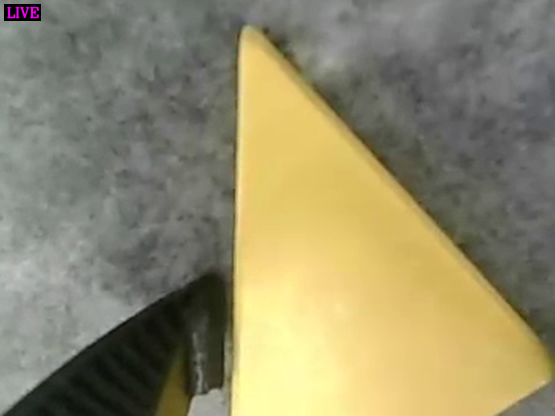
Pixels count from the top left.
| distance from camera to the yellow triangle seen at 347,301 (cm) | 10.8 |
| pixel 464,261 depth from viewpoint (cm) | 10.6 |
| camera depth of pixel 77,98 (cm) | 10.3 |
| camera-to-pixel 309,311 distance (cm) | 10.9 |
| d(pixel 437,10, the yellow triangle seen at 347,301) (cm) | 4.3 |
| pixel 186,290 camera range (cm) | 11.2 |
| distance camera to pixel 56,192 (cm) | 11.0 |
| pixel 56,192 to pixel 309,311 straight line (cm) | 4.2 |
